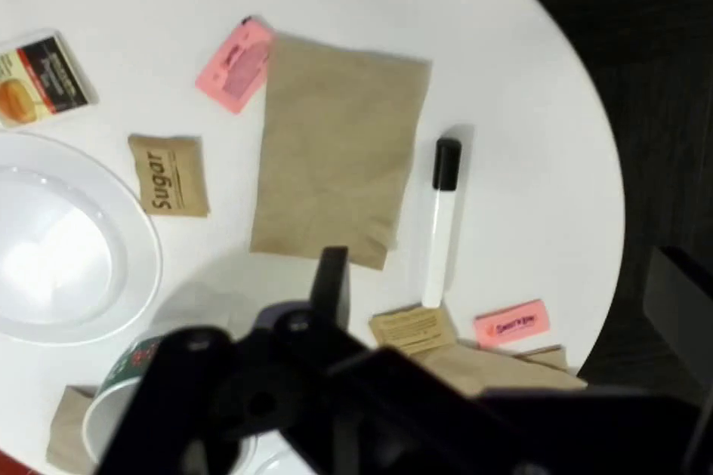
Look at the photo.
(1) Quick check: width of the brown napkin located at (x=346, y=94)? Answer in meters.
Solution: Best guess: 0.11 m.
(2) What's the end-to-end length of the brown napkin located at (x=346, y=94)? Answer in meters.
Solution: 0.15 m, roughly.
(3) I'm wondering how far the black cap located at (x=446, y=145) is from the brown napkin located at (x=346, y=94). Answer in meters.
Solution: It comes to 0.08 m.
